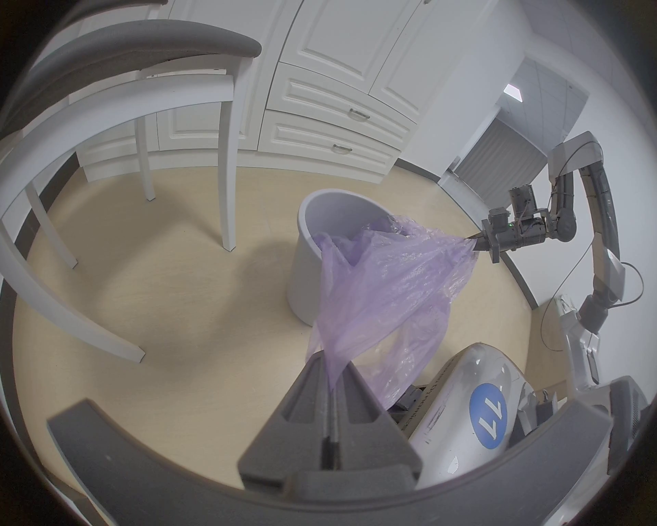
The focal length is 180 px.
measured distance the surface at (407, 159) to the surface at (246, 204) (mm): 1840
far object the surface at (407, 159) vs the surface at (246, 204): surface at (407, 159)
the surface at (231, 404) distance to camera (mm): 245
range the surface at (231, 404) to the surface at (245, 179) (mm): 731
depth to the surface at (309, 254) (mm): 230
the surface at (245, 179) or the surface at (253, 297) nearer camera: surface at (253, 297)
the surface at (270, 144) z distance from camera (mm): 643
